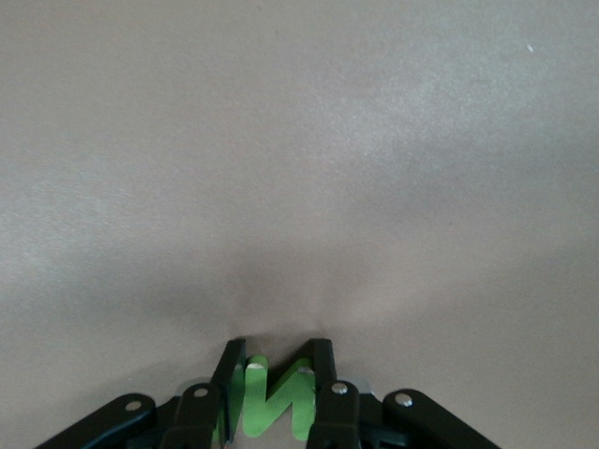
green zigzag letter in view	yep
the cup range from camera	not in view
